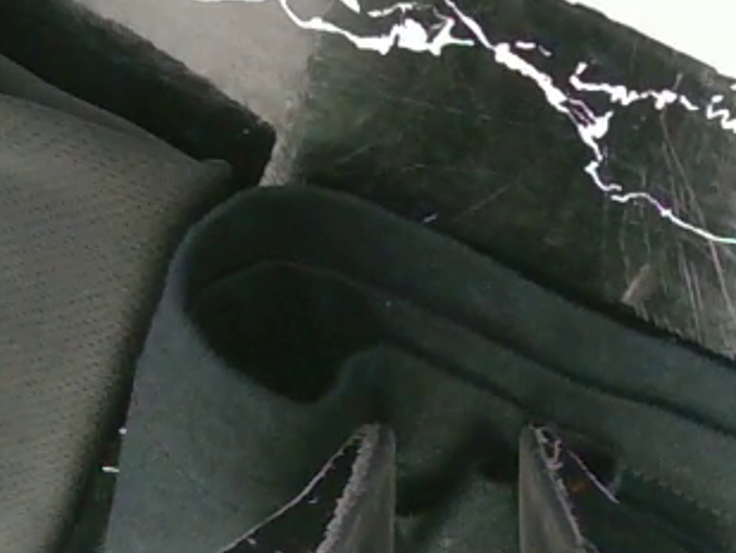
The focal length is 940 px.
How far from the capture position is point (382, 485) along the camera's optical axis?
0.131 metres

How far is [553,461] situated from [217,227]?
58 mm

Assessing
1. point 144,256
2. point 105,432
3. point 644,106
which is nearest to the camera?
point 644,106

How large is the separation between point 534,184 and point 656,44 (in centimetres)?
2.6

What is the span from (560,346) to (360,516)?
46mm

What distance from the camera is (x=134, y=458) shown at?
6.52 inches

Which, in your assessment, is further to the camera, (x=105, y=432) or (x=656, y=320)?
(x=105, y=432)

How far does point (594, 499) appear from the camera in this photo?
0.109m

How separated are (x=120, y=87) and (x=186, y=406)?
51 millimetres

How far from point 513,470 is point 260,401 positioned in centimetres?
4.2

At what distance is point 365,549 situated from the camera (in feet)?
0.363

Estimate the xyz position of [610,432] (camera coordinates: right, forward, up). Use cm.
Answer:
(3.7, 14.0, -2.4)

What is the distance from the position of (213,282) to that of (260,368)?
0.017 meters

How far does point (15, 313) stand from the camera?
0.151 m

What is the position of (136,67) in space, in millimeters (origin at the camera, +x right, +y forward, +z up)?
(-34, 146, 31)

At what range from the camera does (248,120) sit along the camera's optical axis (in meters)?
0.144

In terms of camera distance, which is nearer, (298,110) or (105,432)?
(298,110)

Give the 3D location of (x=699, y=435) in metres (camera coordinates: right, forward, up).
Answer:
(0.050, 0.136, -0.024)

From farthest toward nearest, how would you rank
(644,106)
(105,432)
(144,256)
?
(105,432) → (144,256) → (644,106)

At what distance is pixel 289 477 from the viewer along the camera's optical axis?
15.4cm

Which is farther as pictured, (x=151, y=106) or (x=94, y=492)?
(x=94, y=492)

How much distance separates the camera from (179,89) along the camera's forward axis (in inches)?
5.73

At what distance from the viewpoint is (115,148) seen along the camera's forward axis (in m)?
0.137
